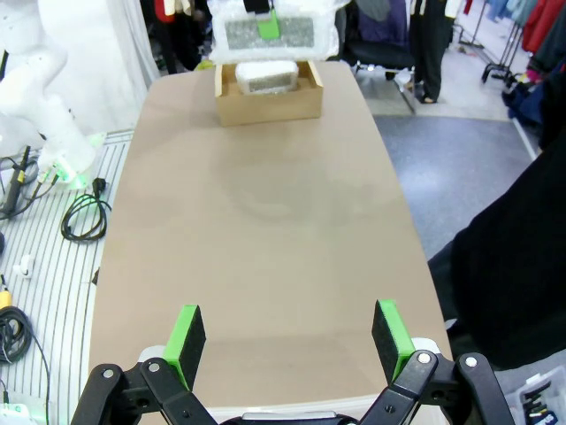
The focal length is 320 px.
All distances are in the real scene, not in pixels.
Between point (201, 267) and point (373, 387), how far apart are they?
13.44 inches

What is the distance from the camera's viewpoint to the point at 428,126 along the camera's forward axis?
2.122m

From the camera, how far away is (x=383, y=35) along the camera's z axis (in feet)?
6.846

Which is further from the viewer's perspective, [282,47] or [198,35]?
[198,35]

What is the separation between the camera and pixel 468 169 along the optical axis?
1.906 m

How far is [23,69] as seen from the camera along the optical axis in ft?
1.701

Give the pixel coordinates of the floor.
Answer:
(84, 217)

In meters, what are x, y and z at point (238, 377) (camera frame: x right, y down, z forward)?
(-0.066, 0.234, 0.435)

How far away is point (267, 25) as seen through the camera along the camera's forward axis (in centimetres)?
32.9

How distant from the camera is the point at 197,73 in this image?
2.902ft

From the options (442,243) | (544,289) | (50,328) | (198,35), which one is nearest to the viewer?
(544,289)

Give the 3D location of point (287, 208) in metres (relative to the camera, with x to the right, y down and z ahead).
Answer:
(0.009, -0.019, 0.605)

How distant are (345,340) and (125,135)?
0.900m

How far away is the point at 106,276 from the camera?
0.525 metres

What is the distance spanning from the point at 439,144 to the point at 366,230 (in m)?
1.797

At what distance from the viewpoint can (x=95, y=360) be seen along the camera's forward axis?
0.438m

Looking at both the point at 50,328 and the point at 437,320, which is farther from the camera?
the point at 50,328

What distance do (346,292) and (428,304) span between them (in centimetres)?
14.4
